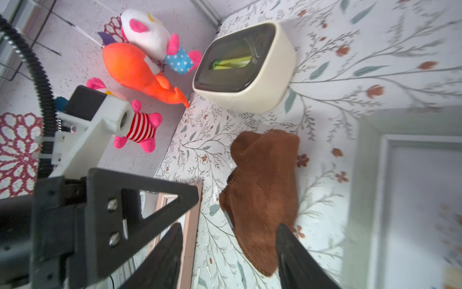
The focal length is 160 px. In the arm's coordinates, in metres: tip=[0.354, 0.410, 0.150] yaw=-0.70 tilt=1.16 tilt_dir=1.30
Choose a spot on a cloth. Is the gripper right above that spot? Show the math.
Cloth: at (265, 185)
Going straight down, the gripper lands at: (312, 238)
Error right in the picture ≈ -0.025 m
Error up in the picture ≈ 0.050 m
Picture right, in the arm's axes = (cos(yaw), sin(yaw)) = (cos(-0.70), sin(-0.70)) = (0.765, -0.644)
Picture up, in the arm's axes = (-sin(yaw), cos(yaw)) = (0.644, 0.765)
Move = error right × picture right + error up × picture up = -0.025 × (0.765, -0.644) + 0.050 × (0.644, 0.765) = (0.013, 0.054) m
Target = tip + move = (0.354, 0.410) + (0.013, 0.054) = (0.367, 0.464) m
Distance to move = √(0.013² + 0.054²) = 0.056 m
Lined up (within 0.02 m)? 0.056 ≥ 0.02, so no
